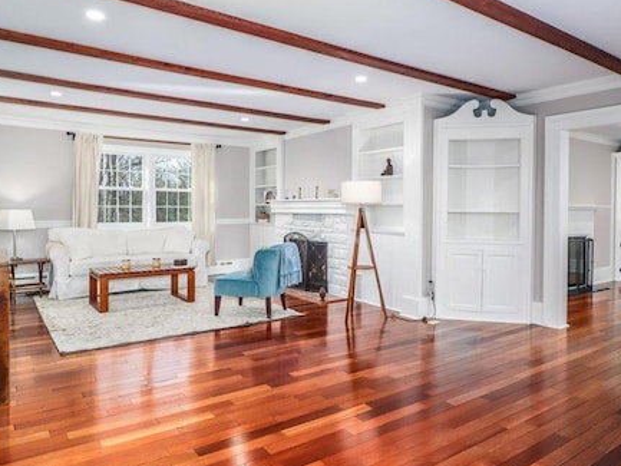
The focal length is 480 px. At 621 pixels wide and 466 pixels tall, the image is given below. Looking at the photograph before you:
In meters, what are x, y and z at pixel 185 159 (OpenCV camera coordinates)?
(-2.18, -1.29, 8.48)

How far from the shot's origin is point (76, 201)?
292 inches

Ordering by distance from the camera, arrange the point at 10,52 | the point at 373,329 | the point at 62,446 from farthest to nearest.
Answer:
the point at 373,329
the point at 10,52
the point at 62,446

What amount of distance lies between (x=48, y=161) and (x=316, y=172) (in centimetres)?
398

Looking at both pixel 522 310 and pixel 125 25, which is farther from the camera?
pixel 522 310

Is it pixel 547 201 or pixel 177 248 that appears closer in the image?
pixel 547 201

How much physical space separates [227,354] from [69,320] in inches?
83.0

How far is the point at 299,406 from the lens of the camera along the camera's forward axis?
3011mm

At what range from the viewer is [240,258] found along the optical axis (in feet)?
29.8

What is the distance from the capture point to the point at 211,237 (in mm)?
8574

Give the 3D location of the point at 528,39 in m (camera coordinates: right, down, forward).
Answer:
(1.64, -1.46, 3.48)

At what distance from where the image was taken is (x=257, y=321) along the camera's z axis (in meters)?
5.10

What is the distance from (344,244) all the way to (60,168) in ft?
14.6

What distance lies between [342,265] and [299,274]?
1127mm

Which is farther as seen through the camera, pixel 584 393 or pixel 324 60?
pixel 324 60

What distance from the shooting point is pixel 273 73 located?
15.0ft

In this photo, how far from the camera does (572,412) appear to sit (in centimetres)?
288

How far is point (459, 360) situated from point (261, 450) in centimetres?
203

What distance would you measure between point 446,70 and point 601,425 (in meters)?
3.11

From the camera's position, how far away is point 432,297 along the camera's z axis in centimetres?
544

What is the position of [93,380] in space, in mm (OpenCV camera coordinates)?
(-1510, 1032, 3459)

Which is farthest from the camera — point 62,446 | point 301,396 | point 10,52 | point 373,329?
point 373,329

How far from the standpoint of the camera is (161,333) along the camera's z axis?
4641mm
